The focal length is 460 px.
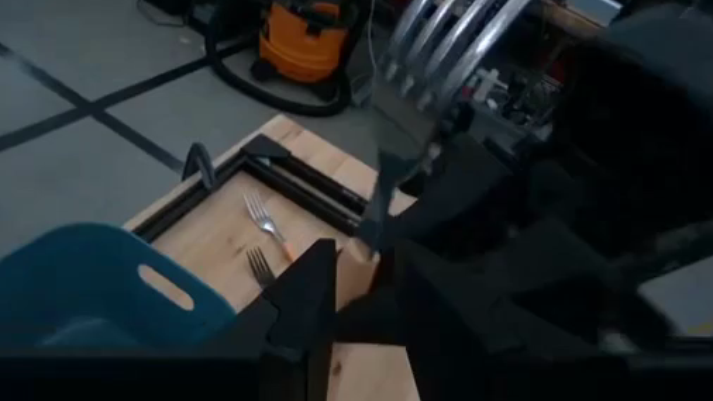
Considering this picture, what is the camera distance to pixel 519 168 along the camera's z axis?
187mm

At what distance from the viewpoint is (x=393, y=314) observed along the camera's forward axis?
141 mm

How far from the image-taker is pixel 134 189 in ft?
5.406

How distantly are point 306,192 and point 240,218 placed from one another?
11.5 cm

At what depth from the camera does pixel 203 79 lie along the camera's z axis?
7.793ft

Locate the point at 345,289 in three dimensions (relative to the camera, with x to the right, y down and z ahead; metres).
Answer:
(-0.003, 0.028, 0.143)

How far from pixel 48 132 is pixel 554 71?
285.1 centimetres

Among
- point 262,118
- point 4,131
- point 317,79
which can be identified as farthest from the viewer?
point 317,79

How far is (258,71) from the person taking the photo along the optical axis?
259.4cm

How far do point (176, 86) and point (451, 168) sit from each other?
92.12 inches

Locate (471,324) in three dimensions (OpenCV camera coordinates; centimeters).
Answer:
(1.7, 1.8, 6.8)

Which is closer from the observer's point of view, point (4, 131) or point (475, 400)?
point (475, 400)

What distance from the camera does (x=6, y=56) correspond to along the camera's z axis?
190.4cm

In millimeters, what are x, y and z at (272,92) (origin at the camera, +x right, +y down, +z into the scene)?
(-471, -608, 2519)

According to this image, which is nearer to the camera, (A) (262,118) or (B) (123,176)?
(B) (123,176)

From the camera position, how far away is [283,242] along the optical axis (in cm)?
60.1

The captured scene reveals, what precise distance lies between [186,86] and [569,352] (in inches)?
97.03

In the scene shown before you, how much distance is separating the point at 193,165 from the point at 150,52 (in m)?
2.099

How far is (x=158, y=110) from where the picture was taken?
2.044 m

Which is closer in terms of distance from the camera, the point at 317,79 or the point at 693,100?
the point at 693,100

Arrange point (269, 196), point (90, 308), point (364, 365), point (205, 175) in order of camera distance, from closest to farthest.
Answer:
1. point (90, 308)
2. point (364, 365)
3. point (205, 175)
4. point (269, 196)

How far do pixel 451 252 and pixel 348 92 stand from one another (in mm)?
2655

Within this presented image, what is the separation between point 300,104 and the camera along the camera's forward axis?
245.9 centimetres
